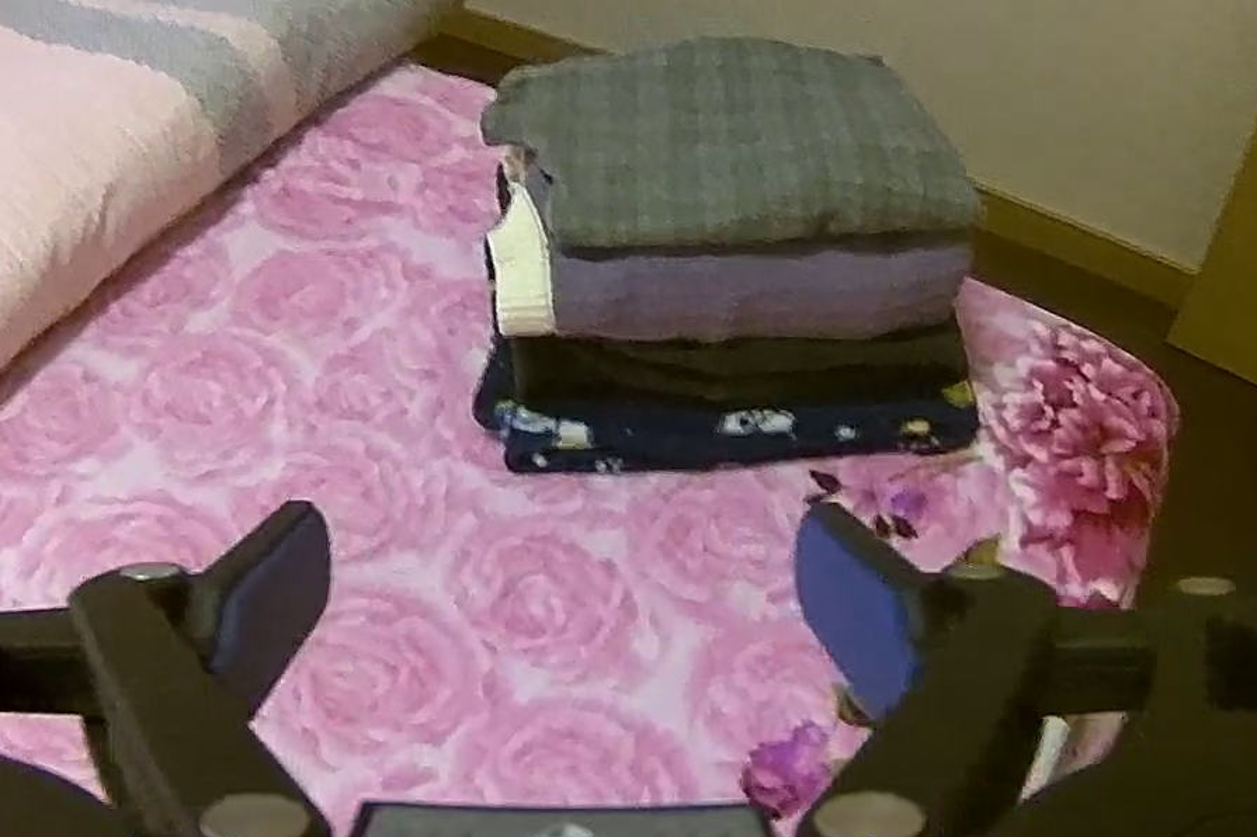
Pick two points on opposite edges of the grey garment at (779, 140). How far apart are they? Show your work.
Real size: about 26.4 cm
Endpoints: (526, 149), (946, 135)
Size in the image = sqrt((946 - 526)^2 + (149 - 135)^2) = 420 px
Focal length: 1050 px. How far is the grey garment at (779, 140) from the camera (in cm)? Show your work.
Distance from the camera = focal length * real size / size in the image = 1050 * 26.4 / 420 = 66.0 cm
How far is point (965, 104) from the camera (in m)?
1.590
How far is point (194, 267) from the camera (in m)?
0.837
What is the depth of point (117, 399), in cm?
72.8
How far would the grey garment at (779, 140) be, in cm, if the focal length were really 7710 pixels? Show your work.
Distance from the camera = focal length * real size / size in the image = 7710 * 26.4 / 420 = 484.6 cm
